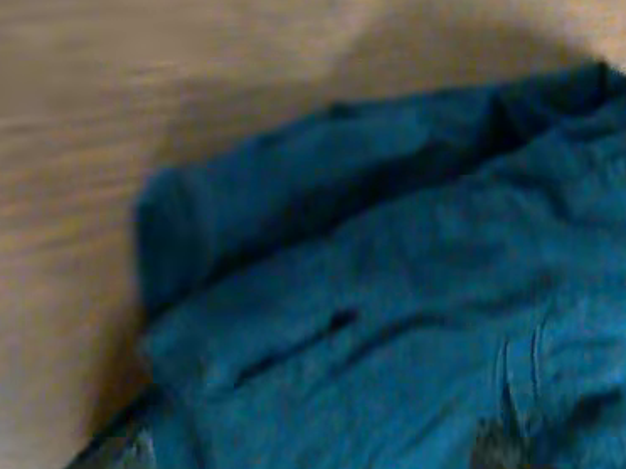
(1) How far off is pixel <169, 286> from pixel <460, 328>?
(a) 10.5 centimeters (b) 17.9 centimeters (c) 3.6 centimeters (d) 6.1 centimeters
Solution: a
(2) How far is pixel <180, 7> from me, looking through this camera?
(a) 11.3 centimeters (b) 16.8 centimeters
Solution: b
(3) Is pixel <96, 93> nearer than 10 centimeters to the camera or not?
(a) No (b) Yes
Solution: a
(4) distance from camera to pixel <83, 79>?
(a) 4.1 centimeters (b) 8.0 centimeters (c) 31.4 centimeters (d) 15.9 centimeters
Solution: d
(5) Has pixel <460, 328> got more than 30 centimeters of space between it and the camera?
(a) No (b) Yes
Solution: a
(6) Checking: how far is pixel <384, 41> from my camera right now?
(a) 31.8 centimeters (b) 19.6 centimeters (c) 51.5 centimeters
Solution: b
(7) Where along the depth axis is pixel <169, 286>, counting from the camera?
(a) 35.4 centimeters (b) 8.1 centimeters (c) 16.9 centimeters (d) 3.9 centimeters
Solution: c
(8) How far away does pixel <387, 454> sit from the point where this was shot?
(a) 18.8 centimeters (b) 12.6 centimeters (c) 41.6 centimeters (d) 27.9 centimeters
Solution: a
